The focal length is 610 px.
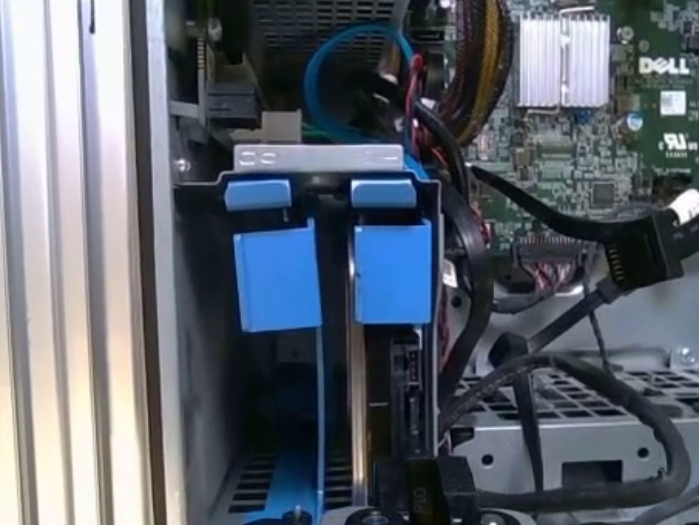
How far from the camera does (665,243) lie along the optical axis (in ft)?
0.40

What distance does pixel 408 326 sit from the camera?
16.7cm

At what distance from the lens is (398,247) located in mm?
161

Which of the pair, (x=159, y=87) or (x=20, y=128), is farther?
(x=20, y=128)

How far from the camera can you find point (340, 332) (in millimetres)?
178

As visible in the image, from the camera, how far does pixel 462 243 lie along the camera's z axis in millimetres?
200

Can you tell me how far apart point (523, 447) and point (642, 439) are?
4.7 centimetres

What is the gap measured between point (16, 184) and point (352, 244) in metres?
0.23

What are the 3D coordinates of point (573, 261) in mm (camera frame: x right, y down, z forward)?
(111, 0, 297)

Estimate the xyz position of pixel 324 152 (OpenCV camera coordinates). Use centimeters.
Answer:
(-0.6, -2.9, 16.1)

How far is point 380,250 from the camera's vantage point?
6.33 inches

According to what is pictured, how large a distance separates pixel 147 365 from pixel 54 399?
0.20 metres

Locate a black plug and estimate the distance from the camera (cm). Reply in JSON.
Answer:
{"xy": [426, 482], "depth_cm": 14.2}

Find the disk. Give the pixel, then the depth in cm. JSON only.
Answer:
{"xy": [392, 269], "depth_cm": 16.1}

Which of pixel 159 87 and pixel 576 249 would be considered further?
pixel 576 249

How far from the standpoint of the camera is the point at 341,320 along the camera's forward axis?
0.18 m

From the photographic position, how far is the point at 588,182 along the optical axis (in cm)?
29.9

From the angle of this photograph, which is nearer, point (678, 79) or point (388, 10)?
point (388, 10)

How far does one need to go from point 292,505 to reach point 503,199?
176 mm
